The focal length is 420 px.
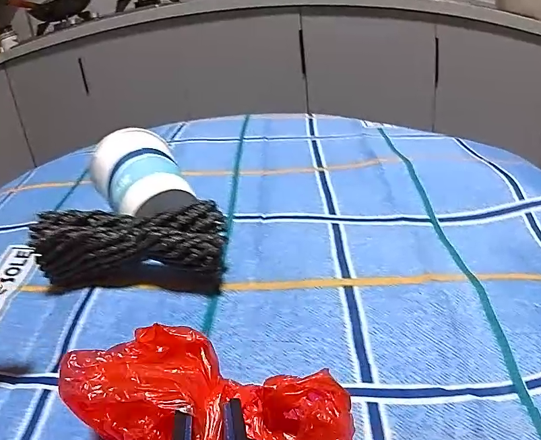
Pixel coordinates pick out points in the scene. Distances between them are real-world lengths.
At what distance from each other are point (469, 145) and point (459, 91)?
3.252 feet

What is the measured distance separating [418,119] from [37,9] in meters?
1.577

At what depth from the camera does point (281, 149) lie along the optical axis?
42.1cm

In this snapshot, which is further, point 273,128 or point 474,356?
point 273,128

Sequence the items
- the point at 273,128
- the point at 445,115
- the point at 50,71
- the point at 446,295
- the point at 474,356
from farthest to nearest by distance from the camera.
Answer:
1. the point at 50,71
2. the point at 445,115
3. the point at 273,128
4. the point at 446,295
5. the point at 474,356

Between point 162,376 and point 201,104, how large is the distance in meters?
1.425

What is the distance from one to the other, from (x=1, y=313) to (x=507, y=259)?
0.332 m

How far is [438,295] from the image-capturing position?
220mm

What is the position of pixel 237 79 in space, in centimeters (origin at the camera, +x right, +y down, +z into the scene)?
(-9.7, -48.8, 137.8)

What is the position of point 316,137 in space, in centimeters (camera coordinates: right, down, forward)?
(5.1, -9.1, 44.5)

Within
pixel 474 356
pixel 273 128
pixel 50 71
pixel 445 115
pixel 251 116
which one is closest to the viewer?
pixel 474 356

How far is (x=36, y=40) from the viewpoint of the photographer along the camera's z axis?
1.387 m

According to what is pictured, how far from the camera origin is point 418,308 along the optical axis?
8.39 inches

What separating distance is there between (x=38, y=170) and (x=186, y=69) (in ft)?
3.537

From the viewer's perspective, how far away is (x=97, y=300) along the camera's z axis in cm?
23.1

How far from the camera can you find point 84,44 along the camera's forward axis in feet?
4.549

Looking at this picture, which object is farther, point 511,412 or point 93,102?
point 93,102

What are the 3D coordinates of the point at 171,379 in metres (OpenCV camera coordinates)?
(-0.030, 0.049, 0.120)

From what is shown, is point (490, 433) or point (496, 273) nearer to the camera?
point (490, 433)

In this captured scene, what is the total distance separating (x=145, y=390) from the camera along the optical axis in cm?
11.5

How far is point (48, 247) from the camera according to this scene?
0.725ft

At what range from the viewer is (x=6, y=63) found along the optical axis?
1.462 m

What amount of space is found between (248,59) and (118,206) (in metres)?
1.199
